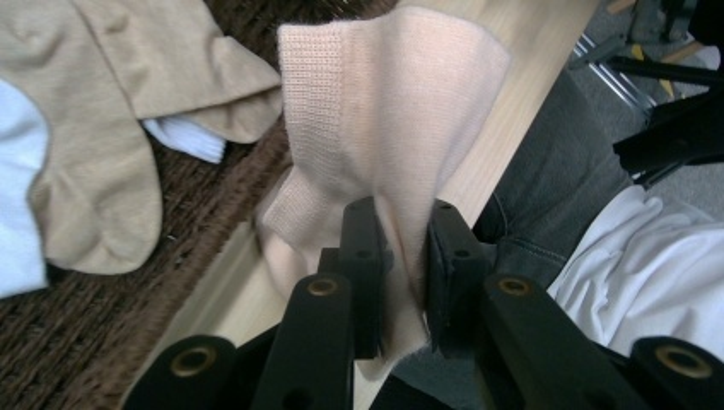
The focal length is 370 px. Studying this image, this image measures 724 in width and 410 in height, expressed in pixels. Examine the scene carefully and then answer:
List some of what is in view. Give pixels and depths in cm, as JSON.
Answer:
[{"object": "table", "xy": [513, 110], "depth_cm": 32.4}, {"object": "pale peach sock", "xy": [385, 128], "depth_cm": 9.1}, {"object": "tan sock", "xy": [103, 110], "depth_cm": 20.6}]

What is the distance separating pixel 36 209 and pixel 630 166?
0.65m

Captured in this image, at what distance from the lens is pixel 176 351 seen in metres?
0.06

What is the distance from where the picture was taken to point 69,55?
19.1 cm

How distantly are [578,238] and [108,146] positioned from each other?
1.460 ft

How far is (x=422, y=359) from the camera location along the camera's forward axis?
38.9 cm

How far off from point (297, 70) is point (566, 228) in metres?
0.42

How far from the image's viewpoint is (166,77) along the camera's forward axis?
0.699 ft

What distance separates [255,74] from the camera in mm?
224

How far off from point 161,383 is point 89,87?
0.21 meters

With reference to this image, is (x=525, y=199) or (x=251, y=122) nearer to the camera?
(x=251, y=122)

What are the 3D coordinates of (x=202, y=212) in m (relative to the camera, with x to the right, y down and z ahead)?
(-0.101, 0.005, 0.235)

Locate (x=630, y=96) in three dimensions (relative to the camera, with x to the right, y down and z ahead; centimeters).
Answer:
(97.1, -38.7, 131.5)

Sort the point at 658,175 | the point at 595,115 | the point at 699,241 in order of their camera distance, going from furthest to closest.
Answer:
the point at 658,175, the point at 595,115, the point at 699,241

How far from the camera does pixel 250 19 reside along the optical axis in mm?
249

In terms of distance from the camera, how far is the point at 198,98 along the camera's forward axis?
0.21m

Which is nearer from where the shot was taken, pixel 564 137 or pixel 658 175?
pixel 564 137

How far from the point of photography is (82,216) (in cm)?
20.6
